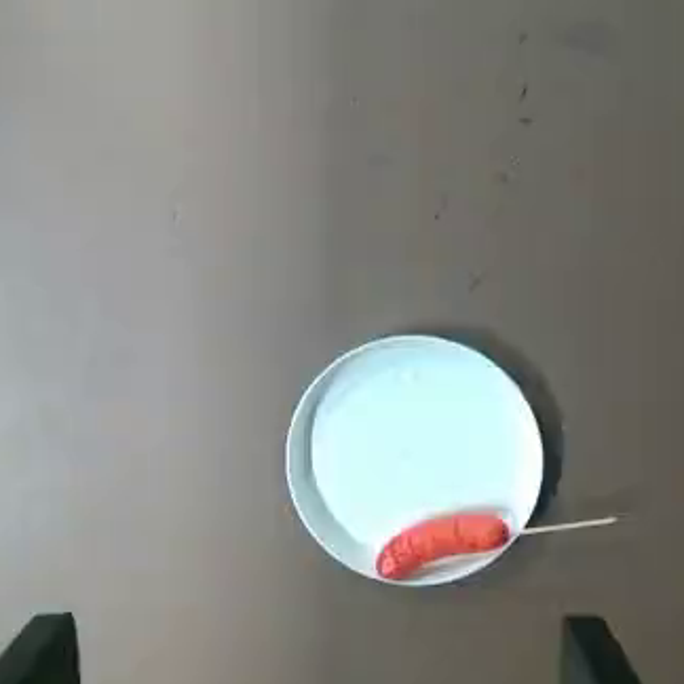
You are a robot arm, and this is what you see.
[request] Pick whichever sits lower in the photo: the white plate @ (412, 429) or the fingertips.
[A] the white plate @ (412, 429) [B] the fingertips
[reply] [B] the fingertips
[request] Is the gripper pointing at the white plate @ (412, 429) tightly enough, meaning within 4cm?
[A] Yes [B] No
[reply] [B] No
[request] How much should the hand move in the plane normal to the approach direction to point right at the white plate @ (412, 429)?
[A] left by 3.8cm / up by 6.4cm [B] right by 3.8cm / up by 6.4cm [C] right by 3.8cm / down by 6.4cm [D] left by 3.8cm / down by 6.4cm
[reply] [C] right by 3.8cm / down by 6.4cm
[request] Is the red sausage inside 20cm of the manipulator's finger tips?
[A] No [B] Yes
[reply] [A] No
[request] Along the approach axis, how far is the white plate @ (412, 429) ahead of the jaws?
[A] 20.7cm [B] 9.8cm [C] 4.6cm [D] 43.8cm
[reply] [D] 43.8cm
